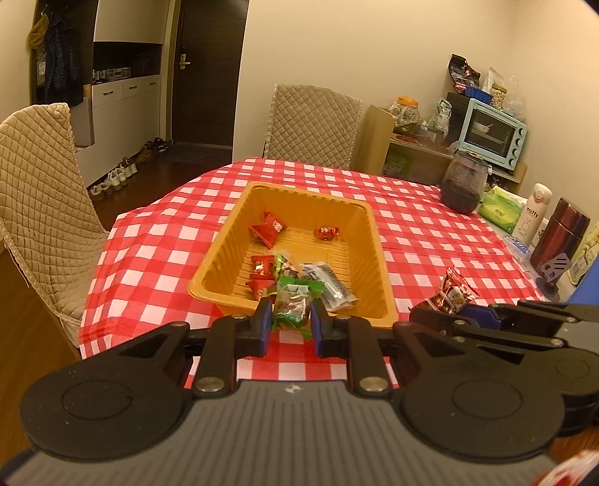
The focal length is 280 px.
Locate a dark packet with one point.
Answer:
(330, 286)

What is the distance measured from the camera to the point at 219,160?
2.738 metres

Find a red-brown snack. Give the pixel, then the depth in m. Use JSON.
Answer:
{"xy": [453, 292], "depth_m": 0.170}

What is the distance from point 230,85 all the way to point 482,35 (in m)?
2.500

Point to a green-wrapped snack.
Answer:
[294,305]

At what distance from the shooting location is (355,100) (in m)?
1.195

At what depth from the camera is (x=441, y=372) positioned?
5.9cm

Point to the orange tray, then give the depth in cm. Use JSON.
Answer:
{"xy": [378, 262], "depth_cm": 33.9}

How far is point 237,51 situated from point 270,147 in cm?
201.9

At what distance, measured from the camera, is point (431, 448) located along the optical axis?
36mm

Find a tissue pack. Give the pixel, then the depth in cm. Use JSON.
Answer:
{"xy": [502, 209], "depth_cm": 65.9}

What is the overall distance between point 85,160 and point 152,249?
6.534 ft

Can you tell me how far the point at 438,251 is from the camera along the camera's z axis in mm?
497

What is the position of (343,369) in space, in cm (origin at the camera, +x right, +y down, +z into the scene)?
(5.5, 14.4, 27.3)

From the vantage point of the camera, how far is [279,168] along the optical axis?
28.89 inches

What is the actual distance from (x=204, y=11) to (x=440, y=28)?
8.254 ft

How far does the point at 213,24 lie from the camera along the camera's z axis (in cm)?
232.4

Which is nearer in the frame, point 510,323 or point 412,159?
point 510,323

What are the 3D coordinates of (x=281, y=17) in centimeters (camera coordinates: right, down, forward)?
(-5.4, -115.3, 113.7)

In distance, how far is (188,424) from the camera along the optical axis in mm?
44

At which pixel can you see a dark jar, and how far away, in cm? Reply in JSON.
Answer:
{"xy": [464, 187], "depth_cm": 64.7}

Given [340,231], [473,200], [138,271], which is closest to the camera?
[138,271]

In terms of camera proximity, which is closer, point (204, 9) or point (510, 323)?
point (510, 323)
